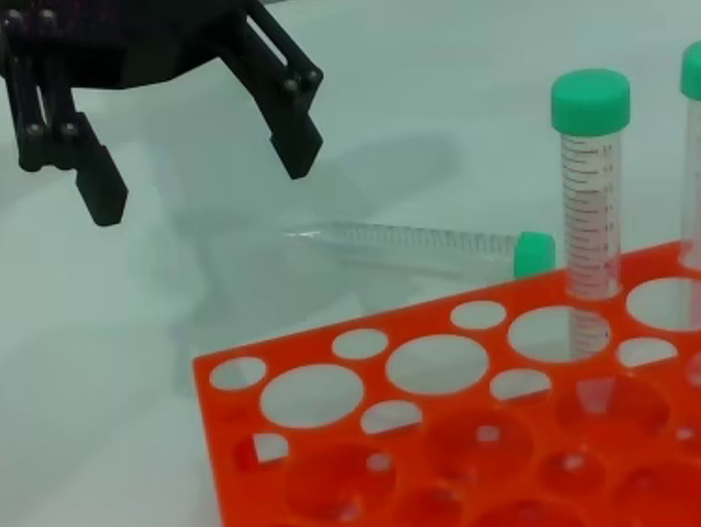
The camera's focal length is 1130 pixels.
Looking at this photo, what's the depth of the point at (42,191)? 58.0 cm
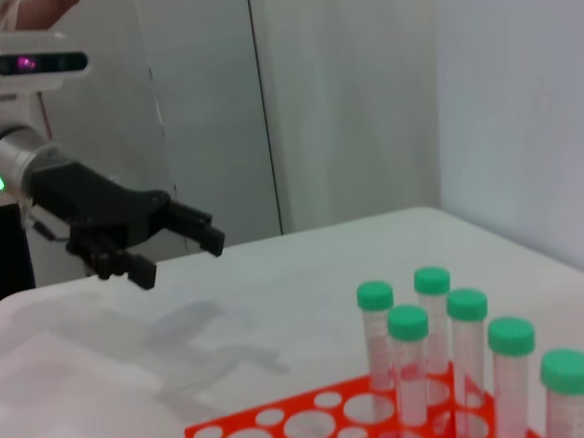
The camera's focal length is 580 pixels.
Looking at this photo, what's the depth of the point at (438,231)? 78.1 cm
